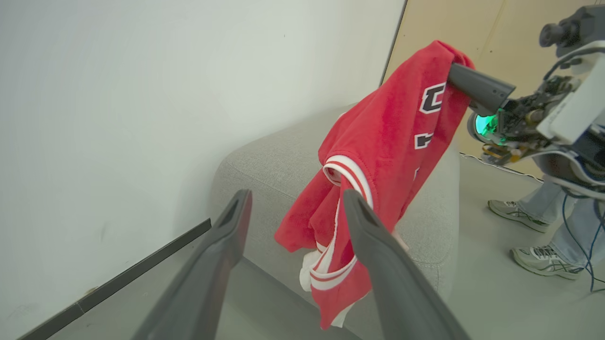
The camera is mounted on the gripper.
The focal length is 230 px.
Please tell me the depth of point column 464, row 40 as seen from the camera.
Estimated at 126.0 cm.
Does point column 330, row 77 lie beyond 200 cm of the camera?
no
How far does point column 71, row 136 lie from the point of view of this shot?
It's 35.1 cm away.
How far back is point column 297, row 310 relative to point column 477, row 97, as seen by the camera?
About 36.5 cm further away.
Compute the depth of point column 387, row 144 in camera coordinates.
Maybe 20.6 cm.
